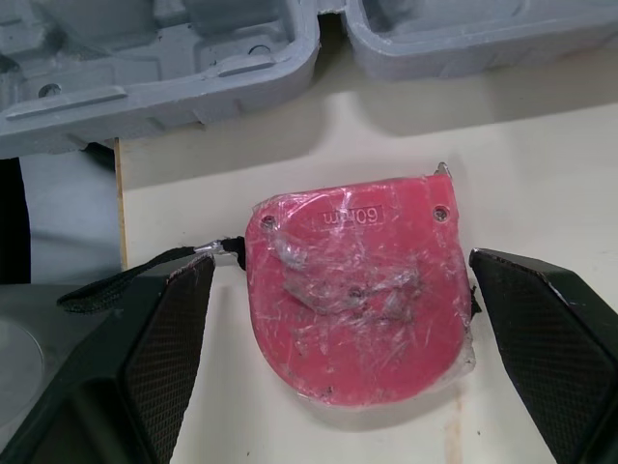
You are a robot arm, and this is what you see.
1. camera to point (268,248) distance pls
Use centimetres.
9.8 cm
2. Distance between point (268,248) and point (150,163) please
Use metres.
0.052 m
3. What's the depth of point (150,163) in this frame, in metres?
0.120 m
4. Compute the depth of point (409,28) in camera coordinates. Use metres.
0.119 m
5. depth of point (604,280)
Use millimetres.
110 mm
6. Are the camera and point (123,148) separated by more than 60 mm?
yes
